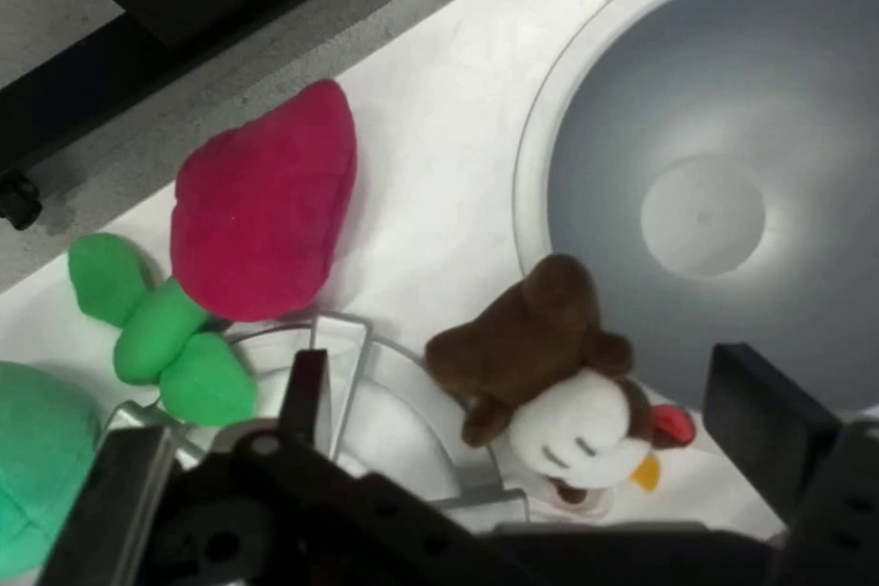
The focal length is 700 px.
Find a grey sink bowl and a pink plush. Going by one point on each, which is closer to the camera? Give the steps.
Grey sink bowl: at (760, 171), depth ≈ 23.8 cm
Pink plush: at (267, 175), depth ≈ 20.0 cm
Depths: 20.0 < 23.8
Closer to the camera: pink plush
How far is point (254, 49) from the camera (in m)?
0.73
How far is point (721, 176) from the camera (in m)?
0.24
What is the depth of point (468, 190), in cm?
23.6
